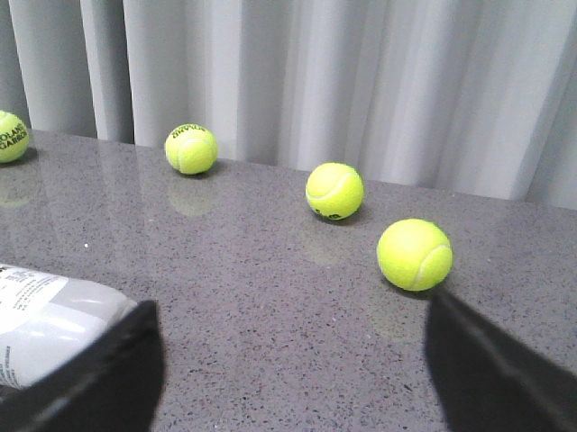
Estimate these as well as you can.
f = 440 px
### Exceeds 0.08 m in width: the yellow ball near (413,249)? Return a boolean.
false

